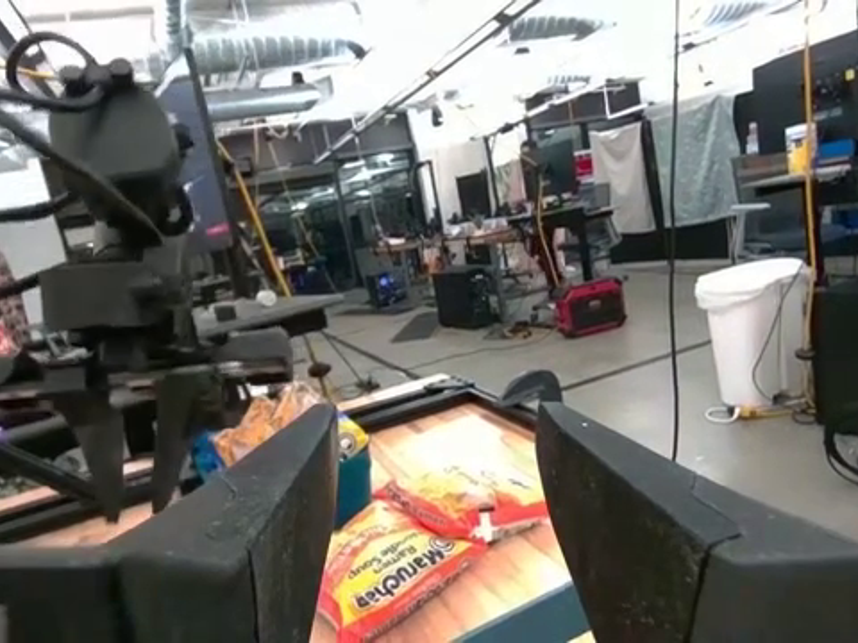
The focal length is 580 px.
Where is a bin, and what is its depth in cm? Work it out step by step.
Pixel: (753, 293)
Edges: (752, 263), (752, 406)
Size in the image = 406 - 263 = 143 px
Real size: about 63.9 cm
Depth = focal length * real size / size in the image = 580 * 63.9 / 143 = 259.2 cm
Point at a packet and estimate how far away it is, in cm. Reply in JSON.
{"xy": [390, 563], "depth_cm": 42.0}
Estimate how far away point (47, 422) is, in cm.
97.0
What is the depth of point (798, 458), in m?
2.050
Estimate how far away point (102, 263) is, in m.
0.293
